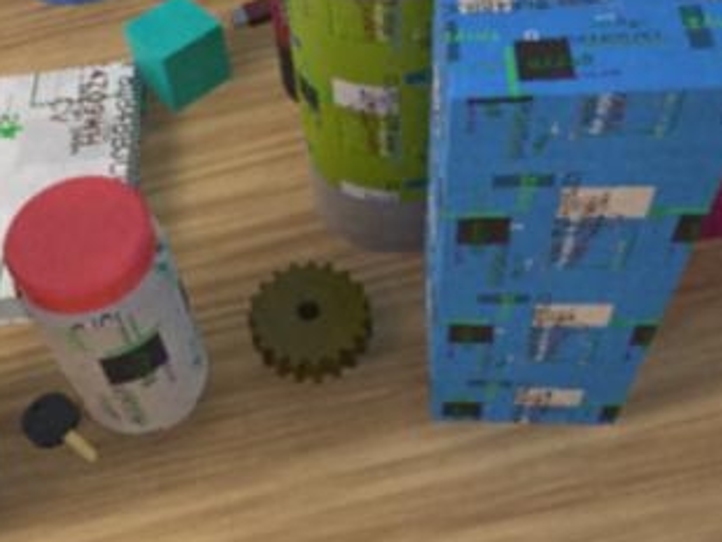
The depth at the gear at [295, 325] is 393 mm.
Looking through the camera, the block at [178, 50] is about 466 mm away.
Ranking the surface at [272, 316] and the surface at [279, 157] by depth, the farther comes out as the surface at [279, 157].
The distance between the lens and the key at [54, 424] is 383 mm.
The vector from the block at [178, 50] to the key at [54, 424] has a length of 213 mm.
The surface at [407, 52] sits deeper in the scene than the surface at [550, 225], by 57 mm.
Out of the surface at [255, 344] and the surface at [585, 318], closest to the camera is the surface at [585, 318].
